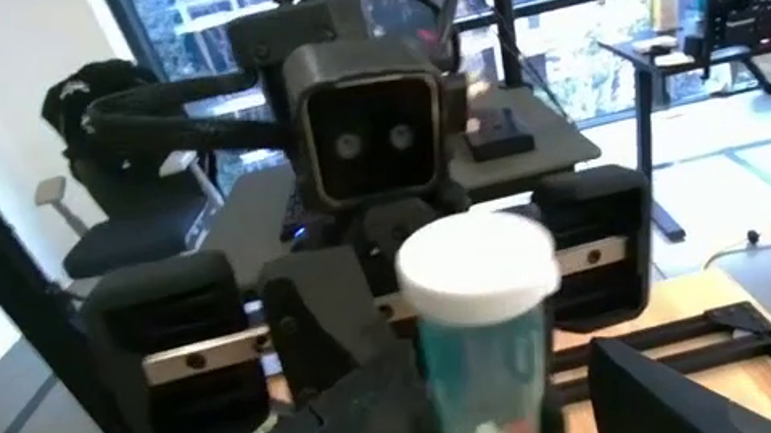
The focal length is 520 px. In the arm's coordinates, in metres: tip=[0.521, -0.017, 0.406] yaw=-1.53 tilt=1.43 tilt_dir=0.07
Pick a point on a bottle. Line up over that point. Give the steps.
Bottle: pixel (480, 382)
Where the gripper would land: (511, 358)
Offset right in the image ≈ -0.006 m
Offset up in the image ≈ -0.018 m
Image right, in the arm's axes = (cos(yaw), sin(yaw)) = (cos(-1.53), sin(-1.53)) = (0.041, -0.999)
Image up, in the arm's axes = (-sin(yaw), cos(yaw)) = (0.999, 0.041)
Move = offset right × image right + offset up × image up = -0.006 × (0.041, -0.999) + (-0.018) × (0.999, 0.041) = (-0.018, 0.005) m
Goal = tip + move = (0.521, -0.017) + (-0.018, 0.005) = (0.503, -0.012) m
Distance to move = √((-0.018)² + 0.005²) = 0.019 m
Lined up already (within 0.02 m)? 0.019 < 0.02, so yes
